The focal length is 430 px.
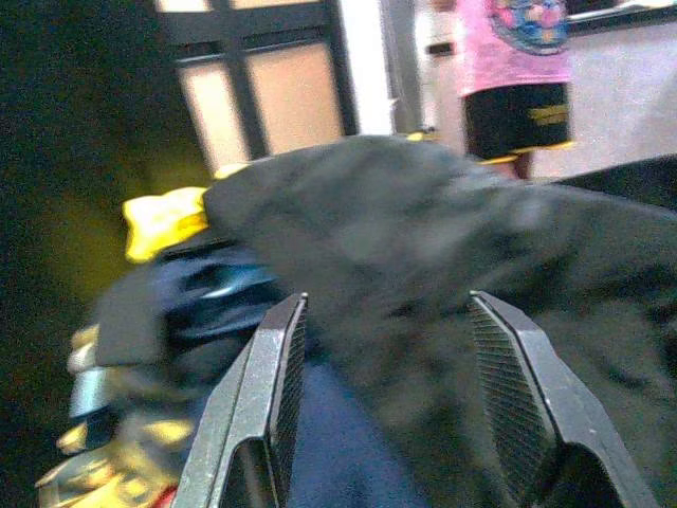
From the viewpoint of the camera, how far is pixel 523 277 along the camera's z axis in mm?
173

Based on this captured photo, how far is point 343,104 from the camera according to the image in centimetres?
111.5

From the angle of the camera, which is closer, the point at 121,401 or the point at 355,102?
the point at 121,401

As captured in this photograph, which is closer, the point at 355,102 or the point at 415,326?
the point at 415,326

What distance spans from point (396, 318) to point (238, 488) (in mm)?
113

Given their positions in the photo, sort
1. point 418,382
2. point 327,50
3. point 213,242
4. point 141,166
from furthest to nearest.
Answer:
point 327,50 > point 141,166 > point 213,242 > point 418,382

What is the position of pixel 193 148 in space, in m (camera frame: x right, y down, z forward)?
(-0.164, -0.114, 0.495)

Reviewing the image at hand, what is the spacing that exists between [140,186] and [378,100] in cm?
90.1

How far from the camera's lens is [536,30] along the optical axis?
3.648ft

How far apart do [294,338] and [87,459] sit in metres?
0.275

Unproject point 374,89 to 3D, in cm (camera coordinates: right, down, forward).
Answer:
(10.6, -43.6, 118.4)

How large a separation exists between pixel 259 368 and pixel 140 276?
0.551 feet

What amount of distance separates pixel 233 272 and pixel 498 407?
14.8 cm

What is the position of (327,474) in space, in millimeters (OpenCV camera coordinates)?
(-3, 88, 168)

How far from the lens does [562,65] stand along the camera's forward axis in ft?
3.757

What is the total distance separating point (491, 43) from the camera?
1.149m

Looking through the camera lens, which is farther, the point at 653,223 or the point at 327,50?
the point at 327,50

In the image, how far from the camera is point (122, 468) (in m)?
0.264

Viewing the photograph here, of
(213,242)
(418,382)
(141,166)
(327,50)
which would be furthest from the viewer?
(327,50)

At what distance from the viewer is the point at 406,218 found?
0.581 ft

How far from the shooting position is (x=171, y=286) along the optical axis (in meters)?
0.213

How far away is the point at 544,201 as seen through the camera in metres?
0.176
